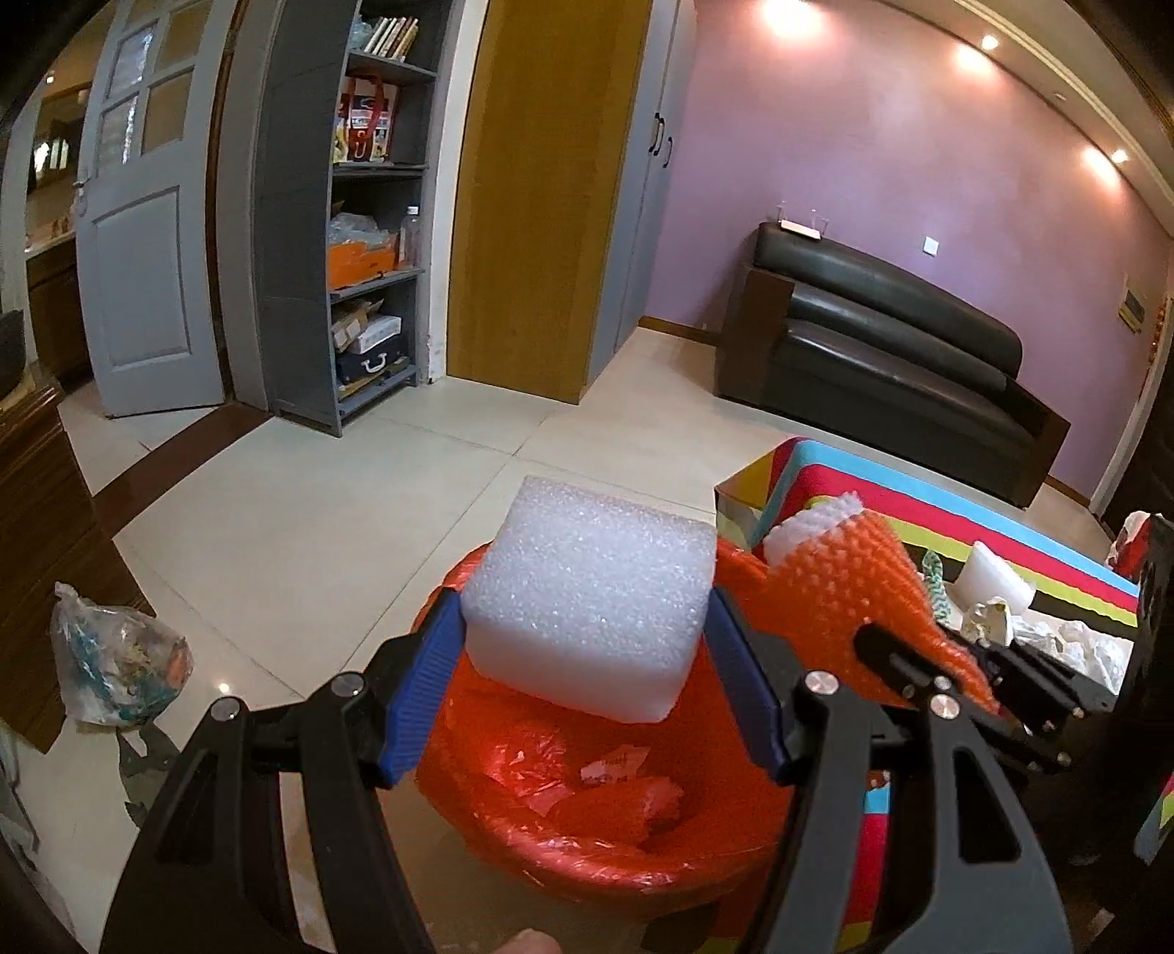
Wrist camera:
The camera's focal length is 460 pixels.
To grasp the white foam block seen at <591, 595>, what opening width is needed, in cm? Just the number.
6.1
I'd like the distance from the camera to the red-lined bin seen at <610, 823>. Use cm. Just the number.
30.5
